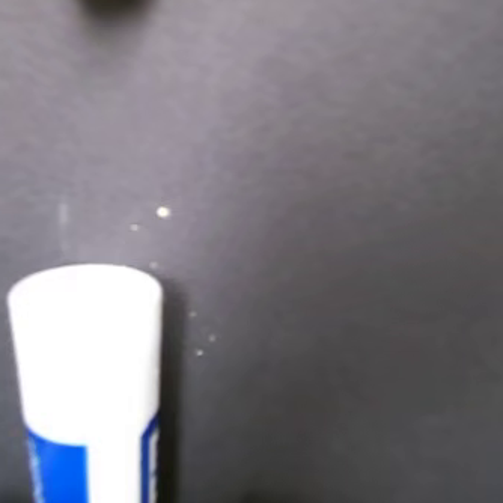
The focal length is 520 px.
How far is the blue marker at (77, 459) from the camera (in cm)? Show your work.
Actual span: about 1.6 cm
Opposite edges: (29, 459), (155, 459)
Span in the image = 155 - 29 = 126 px
Depth = focal length * actual span / span in the image = 520 * 1.6 / 126 = 6.6 cm
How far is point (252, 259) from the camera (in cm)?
7.1
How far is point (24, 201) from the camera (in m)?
0.070
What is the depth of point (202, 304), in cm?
7.4
